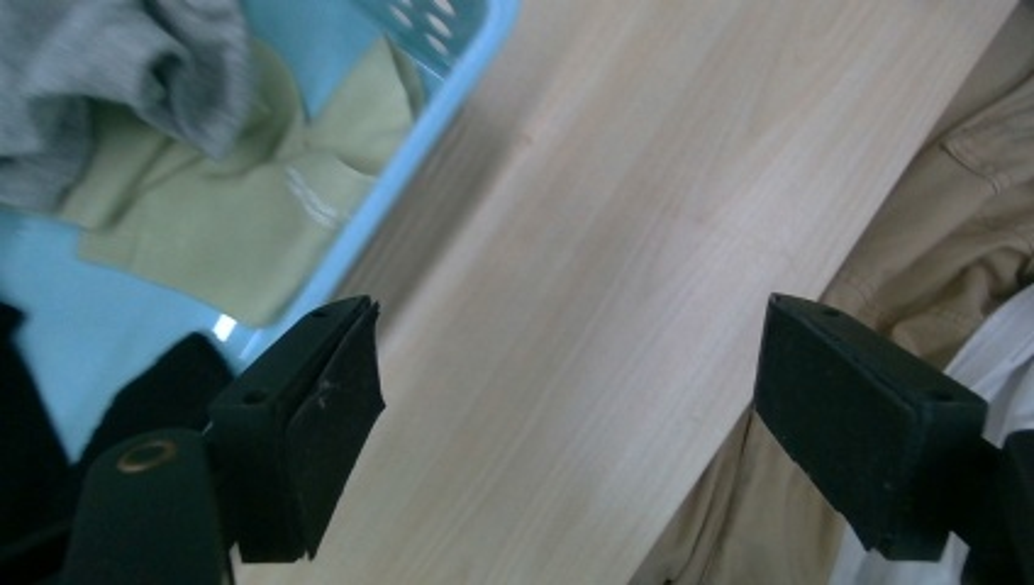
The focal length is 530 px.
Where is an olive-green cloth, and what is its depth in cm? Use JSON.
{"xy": [220, 227], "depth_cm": 18.7}
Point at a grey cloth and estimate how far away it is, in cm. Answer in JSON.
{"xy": [142, 54], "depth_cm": 15.1}
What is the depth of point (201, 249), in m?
0.189
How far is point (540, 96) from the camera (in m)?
0.210
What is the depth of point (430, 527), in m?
0.222
